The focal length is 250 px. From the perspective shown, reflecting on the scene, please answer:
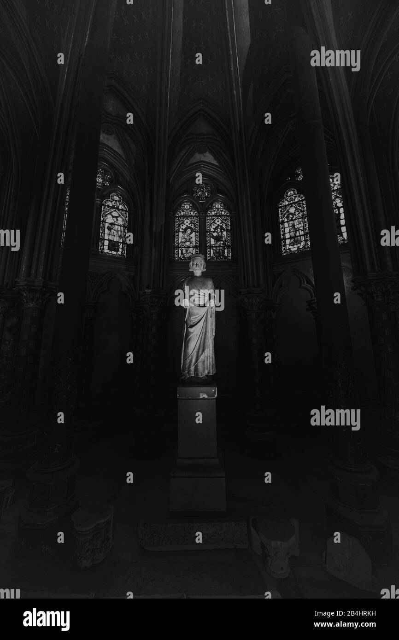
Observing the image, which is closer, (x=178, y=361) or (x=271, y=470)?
(x=271, y=470)

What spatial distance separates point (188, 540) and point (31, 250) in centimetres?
742

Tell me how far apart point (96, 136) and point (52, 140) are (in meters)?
4.27

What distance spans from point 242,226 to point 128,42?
279 inches

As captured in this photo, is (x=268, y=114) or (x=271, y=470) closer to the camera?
(x=271, y=470)

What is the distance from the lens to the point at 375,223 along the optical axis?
265 inches

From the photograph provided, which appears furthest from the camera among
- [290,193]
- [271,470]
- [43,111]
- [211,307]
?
[290,193]

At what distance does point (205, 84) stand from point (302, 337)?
10.4 metres

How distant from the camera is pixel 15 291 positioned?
25.2 ft

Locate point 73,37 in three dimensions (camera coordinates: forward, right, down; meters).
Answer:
(6.92, -3.43, -7.66)

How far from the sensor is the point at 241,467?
6.24 metres

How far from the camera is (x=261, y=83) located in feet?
29.6

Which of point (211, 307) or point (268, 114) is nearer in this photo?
point (211, 307)

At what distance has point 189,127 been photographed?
405 inches

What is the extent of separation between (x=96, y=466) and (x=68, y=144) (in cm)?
899

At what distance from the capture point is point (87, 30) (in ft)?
22.2

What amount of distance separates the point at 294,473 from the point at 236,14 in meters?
13.9

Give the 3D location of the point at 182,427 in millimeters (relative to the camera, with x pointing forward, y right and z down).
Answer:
(4137, -273, 1753)

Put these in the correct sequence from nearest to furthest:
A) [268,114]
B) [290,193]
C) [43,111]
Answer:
[43,111] → [268,114] → [290,193]

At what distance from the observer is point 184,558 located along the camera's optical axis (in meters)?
3.32

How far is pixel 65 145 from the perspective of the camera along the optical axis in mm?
7535

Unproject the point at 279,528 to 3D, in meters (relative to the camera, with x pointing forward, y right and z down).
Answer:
(3.15, 0.99, 2.58)

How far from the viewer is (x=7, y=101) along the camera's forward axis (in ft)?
26.7
